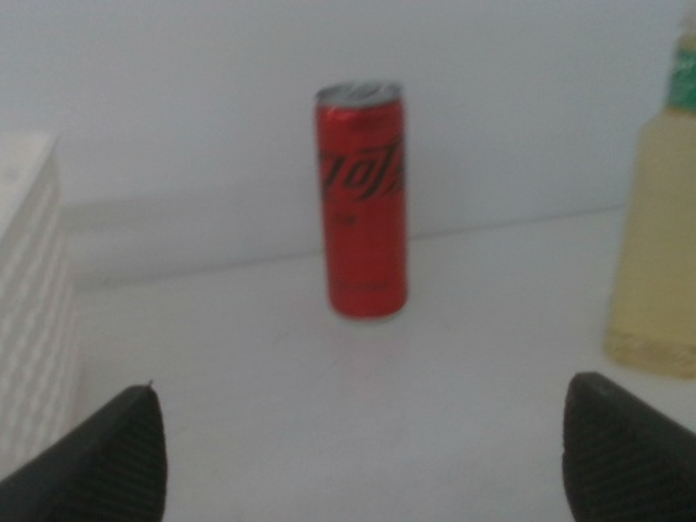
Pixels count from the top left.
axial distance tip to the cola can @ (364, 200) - 27.7 cm
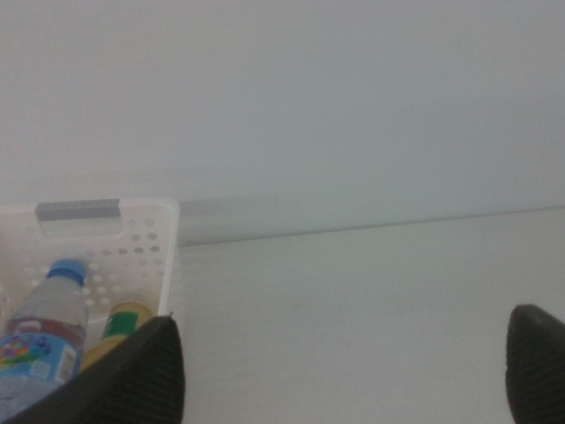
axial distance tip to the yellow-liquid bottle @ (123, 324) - 33.2 cm
